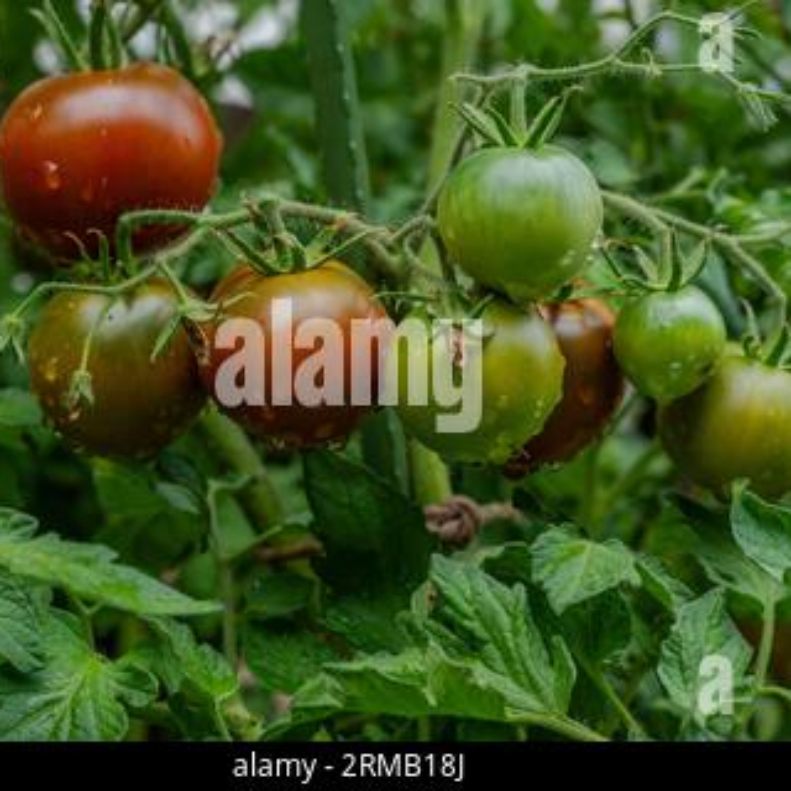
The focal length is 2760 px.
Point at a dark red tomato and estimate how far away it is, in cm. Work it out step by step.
Pixel: (105, 154)
Opposite edges: (1, 184), (216, 124)
Apparent size = √((216 - 1)² + (184 - 124)²) = 223 px
Actual size ≈ 6.4 cm
Distance = focal length · actual size / apparent size = 2760 · 6.4 / 223 = 79.2 cm
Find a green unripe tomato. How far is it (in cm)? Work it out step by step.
Pixel: (500, 384)
Opposite edges: (389, 399), (564, 364)
Apparent size = √((564 - 389)² + (399 - 364)²) = 178 px
Actual size ≈ 4.9 cm
Distance = focal length · actual size / apparent size = 2760 · 4.9 / 178 = 76.0 cm
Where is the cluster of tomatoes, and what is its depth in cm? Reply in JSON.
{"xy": [480, 228], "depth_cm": 73.0}
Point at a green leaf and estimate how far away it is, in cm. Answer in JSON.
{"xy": [70, 564], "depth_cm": 69.1}
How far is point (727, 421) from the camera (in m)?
0.80
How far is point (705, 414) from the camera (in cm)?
80.1
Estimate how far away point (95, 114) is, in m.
0.79
